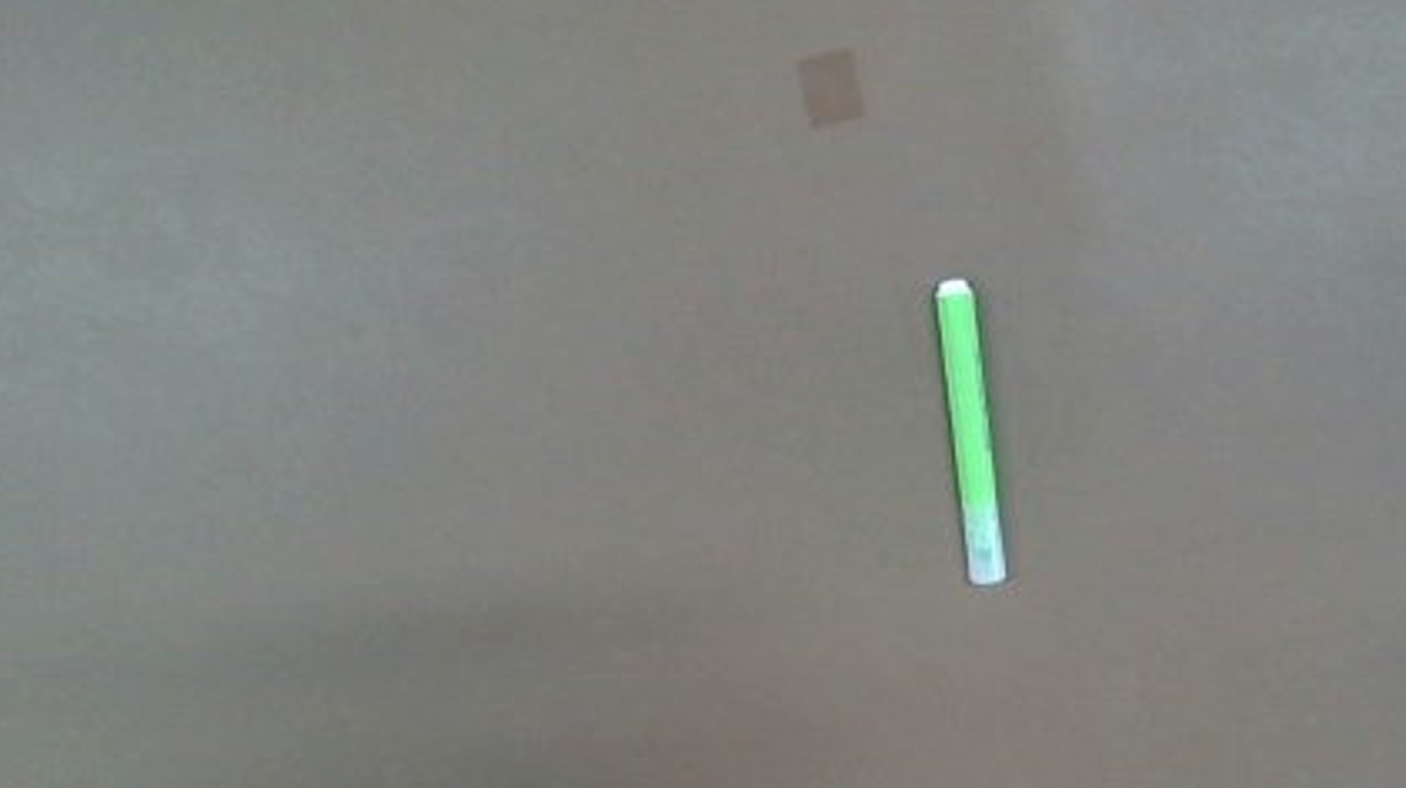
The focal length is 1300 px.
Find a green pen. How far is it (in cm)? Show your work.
Position in the image: (950, 298)
Opposite edges: (953, 280), (988, 582)
Size in pixels = √((988 - 953)² + (582 - 280)²) = 304 px
Real size ≈ 13.3 cm
Depth = focal length × real size / size in pixels = 1300 × 13.3 / 304 = 56.9 cm
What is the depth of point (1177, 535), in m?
0.572
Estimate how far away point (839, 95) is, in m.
0.555
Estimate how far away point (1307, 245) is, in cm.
55.7
